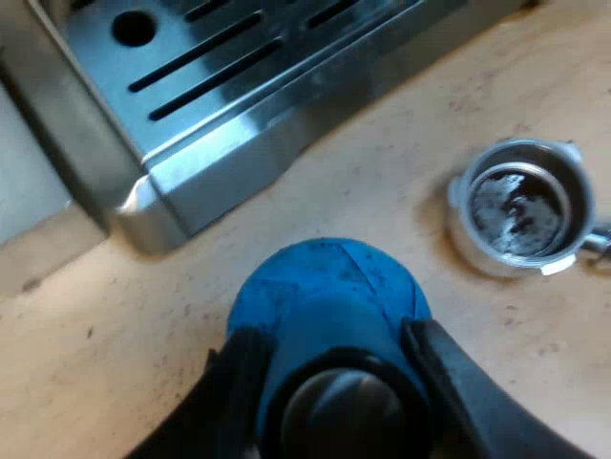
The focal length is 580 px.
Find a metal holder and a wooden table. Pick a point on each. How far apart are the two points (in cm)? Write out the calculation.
Metal holder: pixel (460, 215), depth ~ 26.2 cm
Wooden table: pixel (95, 362), depth ~ 26.9 cm
Offset across the image ~ 18.0 cm
Depth offset = 26.9 - 26.2 = 0.7 cm
Straight-line distance = sqrt(offset across the image**2 + depth offset**2) = sqrt(18.0**2 + 0.7**2) = 18.0 cm
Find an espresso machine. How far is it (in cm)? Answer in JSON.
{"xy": [220, 105], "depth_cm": 24.6}
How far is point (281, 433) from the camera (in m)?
0.082
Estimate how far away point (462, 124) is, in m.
0.316
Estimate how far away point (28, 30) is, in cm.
25.3
